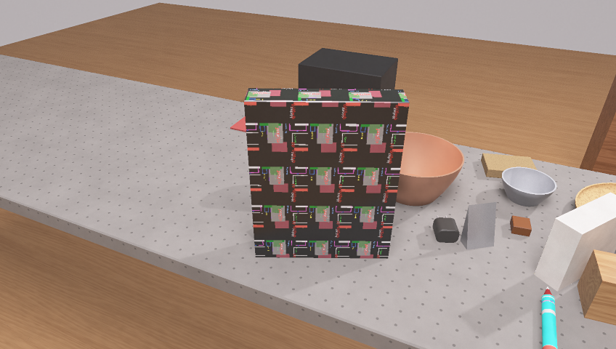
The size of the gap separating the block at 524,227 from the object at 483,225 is 4.0 cm.
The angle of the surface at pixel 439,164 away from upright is 24 deg.
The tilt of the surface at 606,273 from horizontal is 0 deg.
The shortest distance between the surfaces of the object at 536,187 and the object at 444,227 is 12.3 cm.
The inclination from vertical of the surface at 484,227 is 18 deg.
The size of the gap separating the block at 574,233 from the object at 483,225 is 6.4 cm.
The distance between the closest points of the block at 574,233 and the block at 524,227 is 5.3 cm.
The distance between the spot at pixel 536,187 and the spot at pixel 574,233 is 23.7 cm.
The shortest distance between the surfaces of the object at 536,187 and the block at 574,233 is 8.5 cm.
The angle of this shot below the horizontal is 32 deg.
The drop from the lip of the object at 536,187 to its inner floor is 3.2 cm.
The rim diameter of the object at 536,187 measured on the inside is 7.7 cm.
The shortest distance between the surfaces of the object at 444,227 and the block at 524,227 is 8.4 cm.
